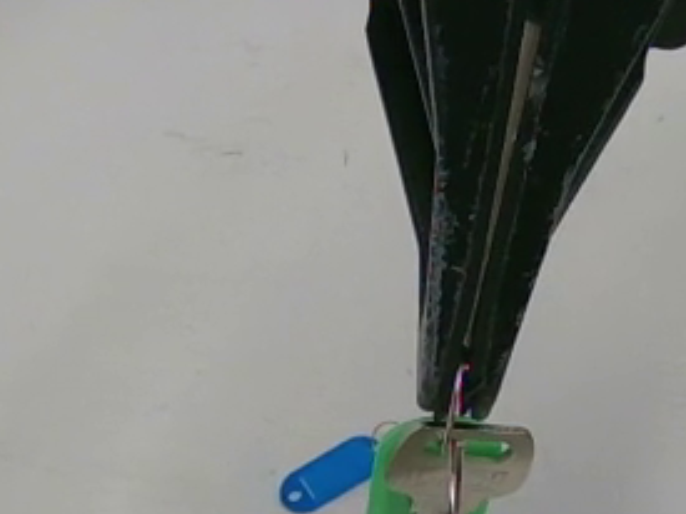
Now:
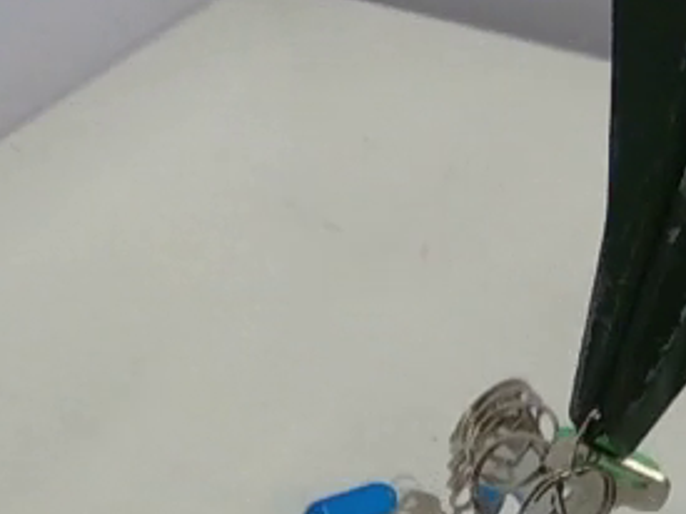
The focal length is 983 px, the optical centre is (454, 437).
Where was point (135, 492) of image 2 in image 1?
[76, 511]
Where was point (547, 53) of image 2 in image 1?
out of view
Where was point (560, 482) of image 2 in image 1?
moved
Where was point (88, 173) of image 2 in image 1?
out of view
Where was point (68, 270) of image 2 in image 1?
out of view
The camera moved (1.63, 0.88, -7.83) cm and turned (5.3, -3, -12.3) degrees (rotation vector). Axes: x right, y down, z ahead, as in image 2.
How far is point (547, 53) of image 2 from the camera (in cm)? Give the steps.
Same point in image 1: out of view, so can't triangulate
Estimated depth ~ 80.4 cm
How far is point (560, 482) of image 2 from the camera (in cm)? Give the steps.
Same point in image 1: it moved, so can't triangulate
Estimated depth ~ 17.9 cm
